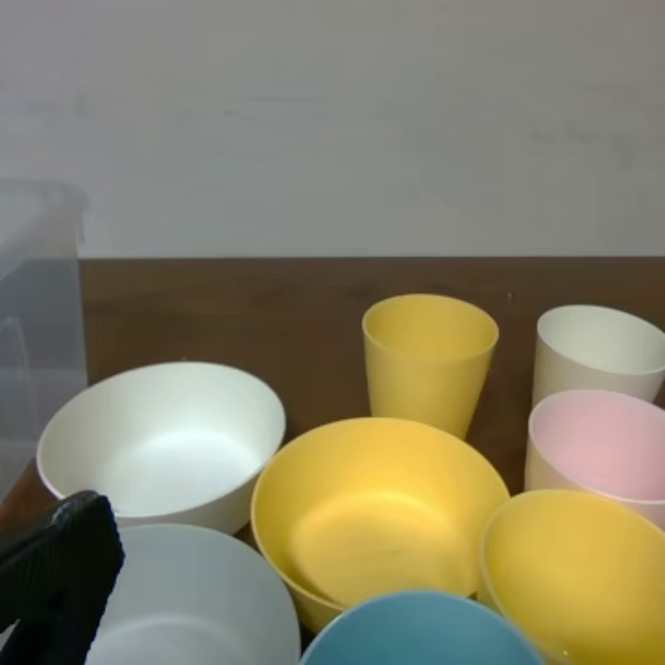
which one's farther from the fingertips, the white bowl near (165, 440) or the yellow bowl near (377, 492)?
The white bowl.

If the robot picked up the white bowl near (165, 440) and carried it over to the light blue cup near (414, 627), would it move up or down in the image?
Down.

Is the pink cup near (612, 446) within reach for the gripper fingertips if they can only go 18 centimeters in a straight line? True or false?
False.

